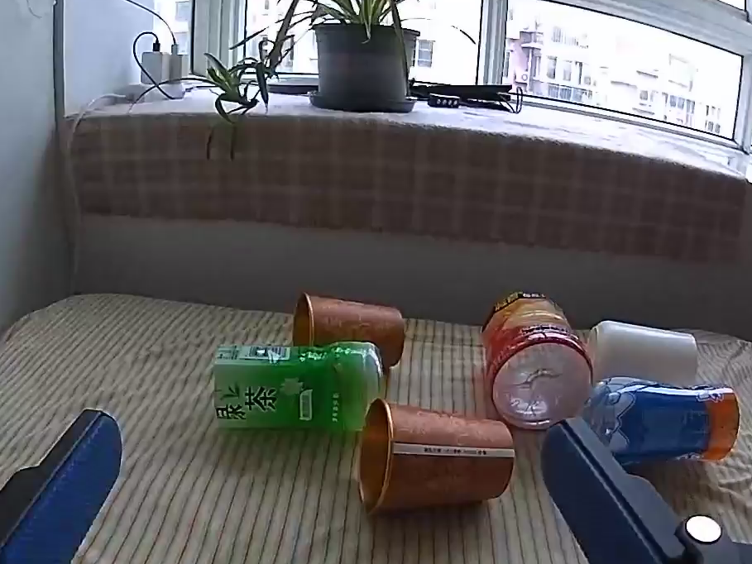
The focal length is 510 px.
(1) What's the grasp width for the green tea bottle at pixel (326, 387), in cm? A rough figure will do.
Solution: around 6 cm
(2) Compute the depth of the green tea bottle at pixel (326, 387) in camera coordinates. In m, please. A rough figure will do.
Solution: around 0.34 m
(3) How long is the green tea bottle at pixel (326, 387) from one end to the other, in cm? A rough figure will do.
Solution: around 11 cm
